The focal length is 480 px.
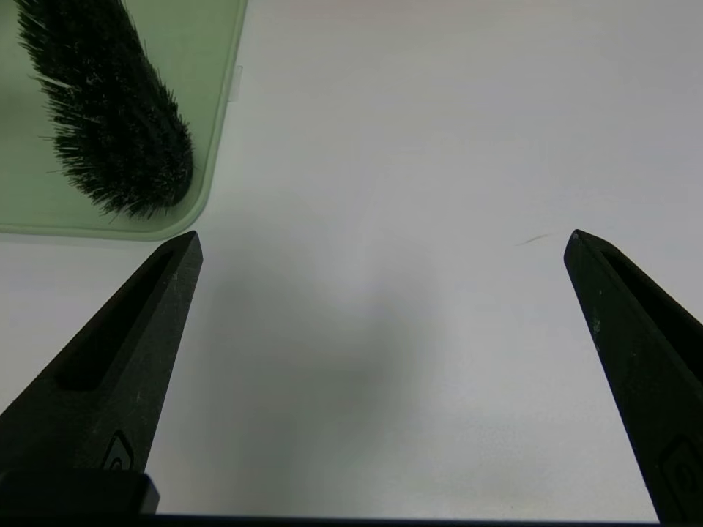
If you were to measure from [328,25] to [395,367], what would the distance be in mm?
249

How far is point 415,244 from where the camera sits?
0.941 feet

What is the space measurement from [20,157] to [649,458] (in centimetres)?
36.8

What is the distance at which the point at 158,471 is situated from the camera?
246 mm

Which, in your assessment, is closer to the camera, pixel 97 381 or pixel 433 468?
pixel 97 381

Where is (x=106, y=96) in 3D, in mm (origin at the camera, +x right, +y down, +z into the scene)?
(-124, -84, 236)

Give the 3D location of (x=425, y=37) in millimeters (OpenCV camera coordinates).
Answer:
(53, -161, 340)

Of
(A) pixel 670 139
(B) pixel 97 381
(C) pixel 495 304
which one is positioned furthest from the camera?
(A) pixel 670 139

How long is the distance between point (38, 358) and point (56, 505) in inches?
10.23

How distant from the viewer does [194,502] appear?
241 millimetres

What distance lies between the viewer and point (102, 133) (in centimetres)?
23.4

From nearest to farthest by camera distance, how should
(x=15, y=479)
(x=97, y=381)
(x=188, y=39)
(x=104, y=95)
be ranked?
(x=15, y=479) < (x=97, y=381) < (x=104, y=95) < (x=188, y=39)

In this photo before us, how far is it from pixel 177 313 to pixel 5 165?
0.942 ft

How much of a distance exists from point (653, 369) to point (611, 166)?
261mm

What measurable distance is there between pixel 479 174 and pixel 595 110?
94 millimetres

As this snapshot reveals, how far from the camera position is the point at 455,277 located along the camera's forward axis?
28.0cm

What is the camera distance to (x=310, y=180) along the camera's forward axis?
302 millimetres

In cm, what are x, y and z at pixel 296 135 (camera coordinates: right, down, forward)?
(-3.6, -8.4, 31.4)

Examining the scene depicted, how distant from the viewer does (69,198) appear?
29.7 centimetres

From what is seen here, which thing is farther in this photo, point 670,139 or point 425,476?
point 670,139

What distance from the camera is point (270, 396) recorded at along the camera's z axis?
10.17 inches

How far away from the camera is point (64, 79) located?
237 mm

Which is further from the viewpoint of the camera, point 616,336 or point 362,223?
point 362,223
